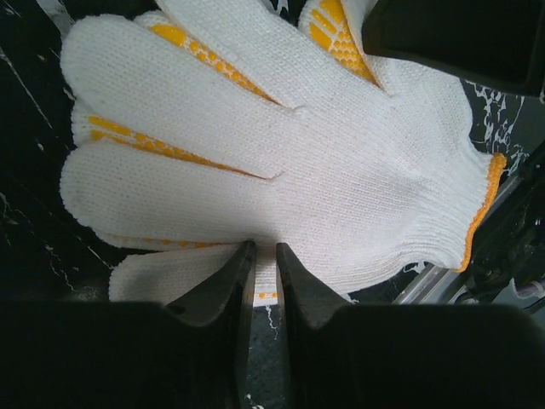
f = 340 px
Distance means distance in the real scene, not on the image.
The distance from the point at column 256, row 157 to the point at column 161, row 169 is 37 millimeters.
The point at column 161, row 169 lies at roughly 115 millimeters from the camera.
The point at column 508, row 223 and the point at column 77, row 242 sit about 299 millimeters from each other.
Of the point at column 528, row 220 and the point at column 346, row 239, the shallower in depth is the point at column 346, row 239.
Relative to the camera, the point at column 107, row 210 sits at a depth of 111 millimeters.
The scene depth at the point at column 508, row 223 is 264 millimeters.
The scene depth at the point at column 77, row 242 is 120 millimeters.
